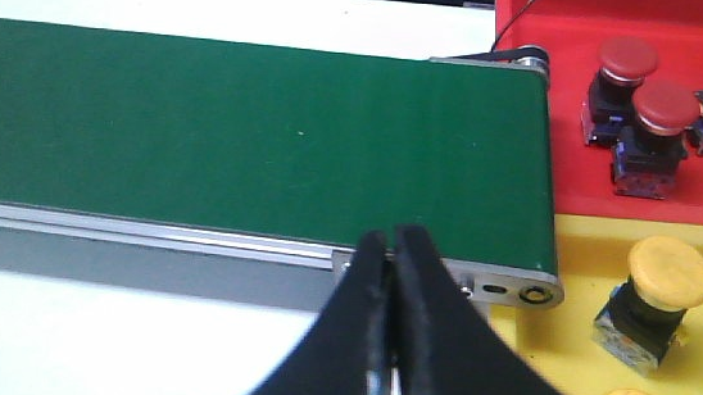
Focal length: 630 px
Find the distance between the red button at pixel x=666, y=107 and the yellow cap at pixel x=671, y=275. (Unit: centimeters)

It's about 11.9 cm.

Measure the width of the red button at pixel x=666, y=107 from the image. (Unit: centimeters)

About 3.5 cm across.

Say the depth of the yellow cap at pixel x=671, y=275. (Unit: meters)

The depth is 0.293 m.

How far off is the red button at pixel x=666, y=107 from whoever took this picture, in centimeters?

37.6 cm.

